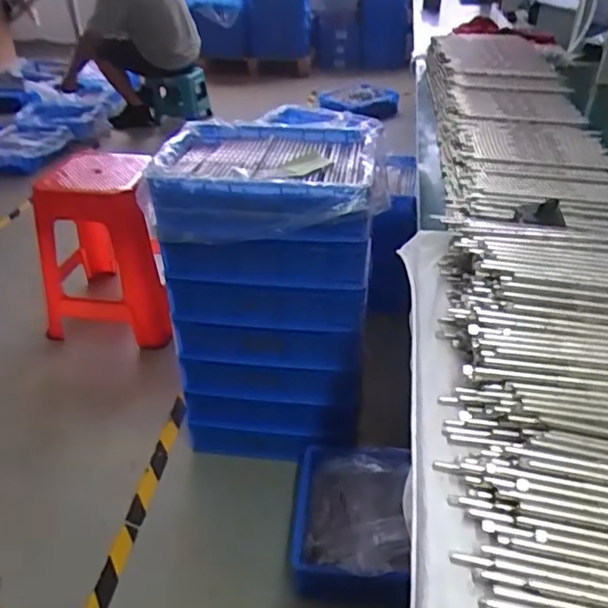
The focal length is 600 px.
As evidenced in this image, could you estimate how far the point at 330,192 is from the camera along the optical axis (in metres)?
1.061

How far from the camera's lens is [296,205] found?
42.45 inches

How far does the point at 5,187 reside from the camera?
8.201 feet

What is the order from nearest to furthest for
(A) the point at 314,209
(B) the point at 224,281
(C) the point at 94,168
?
(A) the point at 314,209
(B) the point at 224,281
(C) the point at 94,168

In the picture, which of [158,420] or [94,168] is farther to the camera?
[94,168]

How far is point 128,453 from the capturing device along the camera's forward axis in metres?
1.539

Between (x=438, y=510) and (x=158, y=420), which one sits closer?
(x=438, y=510)

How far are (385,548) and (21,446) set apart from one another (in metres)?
1.122

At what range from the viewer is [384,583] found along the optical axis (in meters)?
1.109

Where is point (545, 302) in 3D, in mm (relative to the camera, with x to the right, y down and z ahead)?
(237, -1, 589)

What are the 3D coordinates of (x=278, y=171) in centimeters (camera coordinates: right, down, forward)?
(-4.9, -25.9, 117.4)

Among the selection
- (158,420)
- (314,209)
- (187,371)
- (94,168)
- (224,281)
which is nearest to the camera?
(314,209)

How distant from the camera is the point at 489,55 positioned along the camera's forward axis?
1.313 metres

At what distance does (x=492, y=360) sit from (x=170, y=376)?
4.047ft

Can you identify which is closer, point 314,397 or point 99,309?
point 314,397

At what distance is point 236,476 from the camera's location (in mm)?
1447

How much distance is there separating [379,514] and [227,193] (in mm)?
679

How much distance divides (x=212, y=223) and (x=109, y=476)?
81.4 centimetres

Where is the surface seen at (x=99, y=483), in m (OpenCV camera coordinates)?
(-0.538, 0.473, 1.581)

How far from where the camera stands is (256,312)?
1.226m

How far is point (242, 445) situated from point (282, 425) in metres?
0.140

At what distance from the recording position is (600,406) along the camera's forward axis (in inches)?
20.27

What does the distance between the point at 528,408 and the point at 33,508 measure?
5.003 ft
